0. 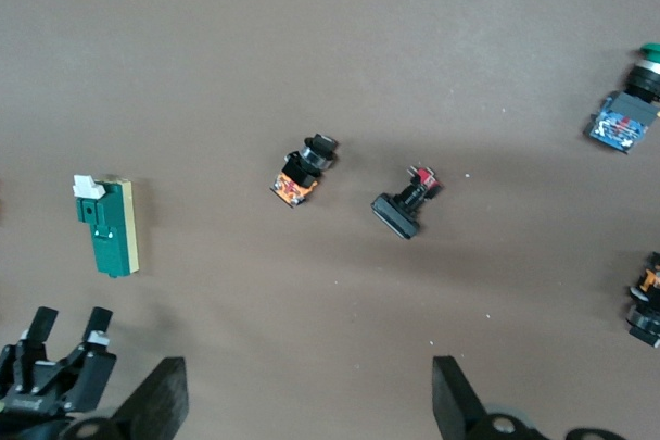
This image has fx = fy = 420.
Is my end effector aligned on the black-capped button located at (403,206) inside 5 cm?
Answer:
nope
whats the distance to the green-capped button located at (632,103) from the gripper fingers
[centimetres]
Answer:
About 32.9 cm.
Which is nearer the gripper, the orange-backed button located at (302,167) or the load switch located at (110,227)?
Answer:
My pick is the orange-backed button.
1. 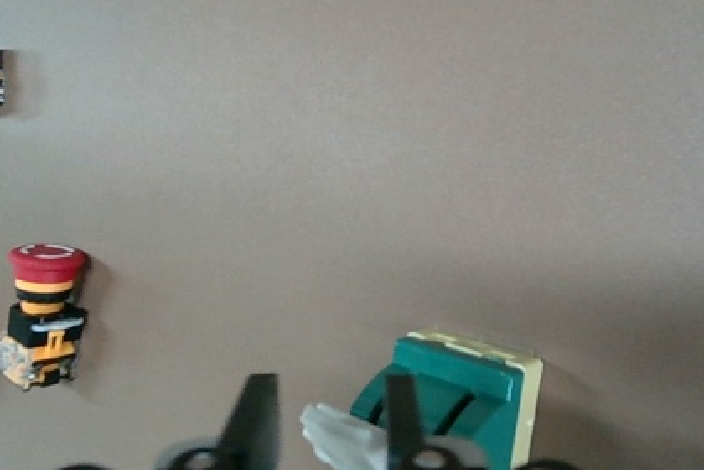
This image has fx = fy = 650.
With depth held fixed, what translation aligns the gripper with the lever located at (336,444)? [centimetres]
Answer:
Move 0.2 cm right and 1.1 cm down.
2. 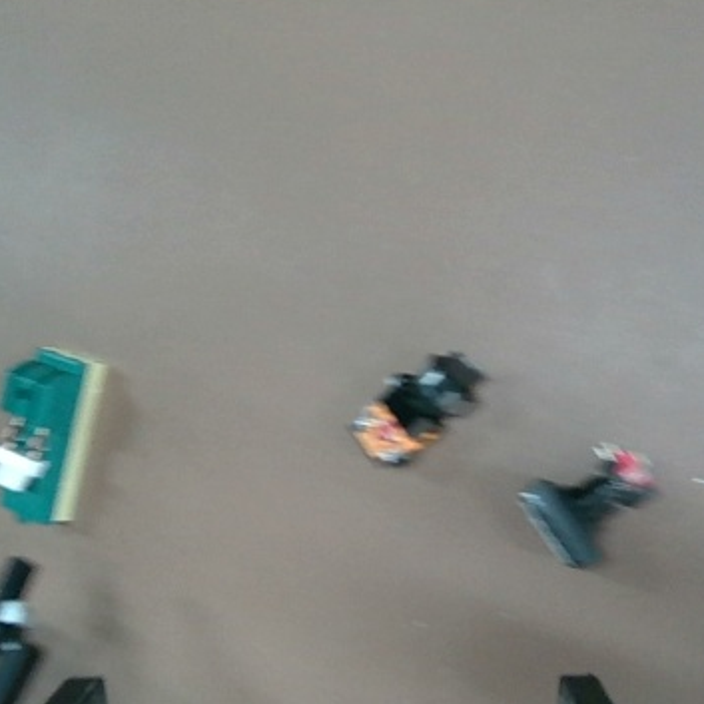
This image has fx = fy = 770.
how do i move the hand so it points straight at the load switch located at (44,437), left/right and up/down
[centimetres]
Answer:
I'd say 21.9 cm left and 0.5 cm up.
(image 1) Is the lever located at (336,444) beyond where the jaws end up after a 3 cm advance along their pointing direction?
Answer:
nope
